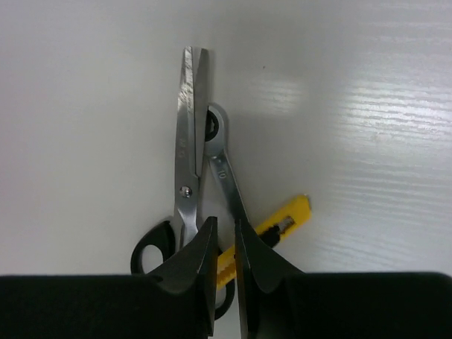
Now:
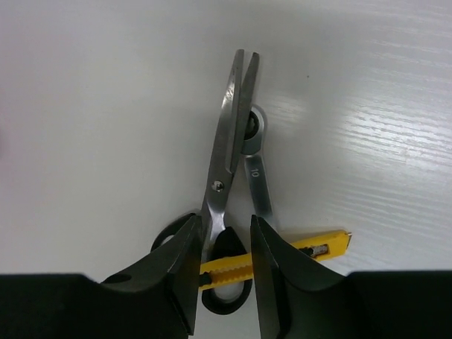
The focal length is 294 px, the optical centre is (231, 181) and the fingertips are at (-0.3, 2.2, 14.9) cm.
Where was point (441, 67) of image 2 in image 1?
[401, 42]
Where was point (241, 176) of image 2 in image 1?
[208, 175]
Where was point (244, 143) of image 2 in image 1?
[206, 145]
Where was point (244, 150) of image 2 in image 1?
[207, 152]
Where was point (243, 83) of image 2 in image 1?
[195, 82]
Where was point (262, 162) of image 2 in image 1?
[227, 161]
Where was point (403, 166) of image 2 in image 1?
[374, 151]
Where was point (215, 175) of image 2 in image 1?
[181, 180]
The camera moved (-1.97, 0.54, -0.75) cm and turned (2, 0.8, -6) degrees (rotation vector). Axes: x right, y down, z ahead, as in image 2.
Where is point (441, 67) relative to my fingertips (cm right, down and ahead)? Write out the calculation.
Same point in image 1: (401, 42)
Lens distortion: small
Corrected for the turn = (401, 42) rotated by (-2, -0.8, 6) degrees = (406, 73)
Parallax in x = 406 - 441 = -35 px
Pixels from centre = 406 - 231 = 175 px
Depth = (focal length · move right - pixels from centre · move ahead) / parallax = (294 · (-1.97) - 175 · (-0.75)) / (-35) = (-579.18 - (-131.25)) / (-35) = -447.93 / (-35) = 12.8 cm
Right of the camera ≈ 9.3 cm
Down from the camera ≈ -5.0 cm
Offset = (right, down, depth) - fingertips = (9.3, -5.0, 12.8) - (-0.3, 2.2, 14.9) = (9.6, -7.2, -2.1) cm
Is that point where the fingertips would close? no
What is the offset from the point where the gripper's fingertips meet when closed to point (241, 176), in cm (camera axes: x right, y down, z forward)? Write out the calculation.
Same point in image 1: (208, 175)
Lens distortion: small
Corrected for the turn = (208, 175) rotated by (-2, -0.8, 6) degrees = (204, 183)
Parallax in x = 204 - 241 = -37 px
Pixels from centre = 204 - 231 = -27 px
Depth = (focal length · move right - pixels from centre · move ahead) / parallax = (294 · (-1.97) - (-27) · (-0.75)) / (-37) = (-579.18 - 20.25) / (-37) = -599.43 / (-37) = 16.2 cm
Right of the camera = (x - centre x) · depth / focal length = (241 - 231) · 16.2 / 294 = 0.6 cm
Down from the camera = (y - centre y) · depth / focal length = (176 - 181) · 16.2 / 294 = -0.3 cm
Offset = (right, down, depth) - fingertips = (0.6, -0.3, 16.2) - (-0.3, 2.2, 14.9) = (0.9, -2.5, 1.3) cm
Is that point where the fingertips would close? no
